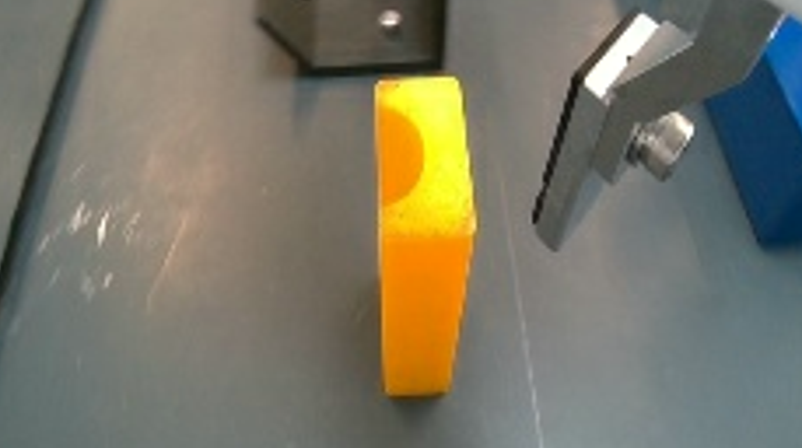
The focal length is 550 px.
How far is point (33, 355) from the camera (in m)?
0.25
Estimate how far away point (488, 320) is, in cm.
25.8
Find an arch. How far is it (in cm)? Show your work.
Pixel: (422, 232)
Edges: (378, 238), (472, 236)
Apparent size = √((472 - 378)² + (238 - 236)²) = 94 px
True size ≈ 2.8 cm
Depth = focal length × true size / apparent size = 550 × 2.8 / 94 = 16.4 cm
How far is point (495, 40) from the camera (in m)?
0.34
